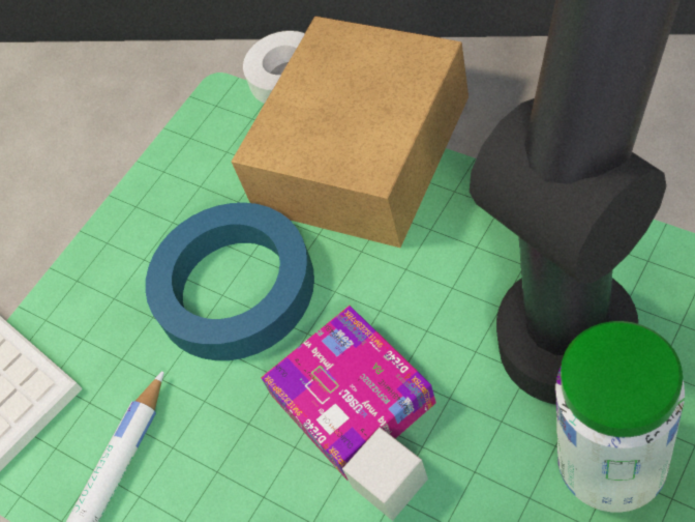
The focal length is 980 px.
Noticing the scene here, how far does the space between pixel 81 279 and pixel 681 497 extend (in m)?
0.436

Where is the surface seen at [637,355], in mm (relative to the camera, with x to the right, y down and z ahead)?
(142, 46, 477)

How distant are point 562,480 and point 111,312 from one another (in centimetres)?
33.3

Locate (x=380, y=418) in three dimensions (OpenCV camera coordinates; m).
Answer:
(0.019, 0.094, 0.586)

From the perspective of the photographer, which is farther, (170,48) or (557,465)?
(170,48)

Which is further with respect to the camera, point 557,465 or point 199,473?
point 199,473

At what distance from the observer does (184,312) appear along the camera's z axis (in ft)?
2.166

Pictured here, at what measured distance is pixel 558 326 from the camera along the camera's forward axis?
21.67 inches

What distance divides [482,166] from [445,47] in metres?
0.245

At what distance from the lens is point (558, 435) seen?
52.7 cm

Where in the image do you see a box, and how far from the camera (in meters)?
(355, 128), 0.672 meters

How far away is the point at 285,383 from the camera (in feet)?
2.006

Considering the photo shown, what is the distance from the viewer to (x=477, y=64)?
76.6cm

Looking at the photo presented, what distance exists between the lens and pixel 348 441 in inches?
22.93

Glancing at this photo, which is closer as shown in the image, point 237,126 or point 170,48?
point 237,126

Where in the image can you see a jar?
(617,414)

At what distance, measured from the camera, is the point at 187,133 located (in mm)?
782

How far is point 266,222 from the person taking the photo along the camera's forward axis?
68.8 centimetres

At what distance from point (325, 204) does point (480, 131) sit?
13.9 cm
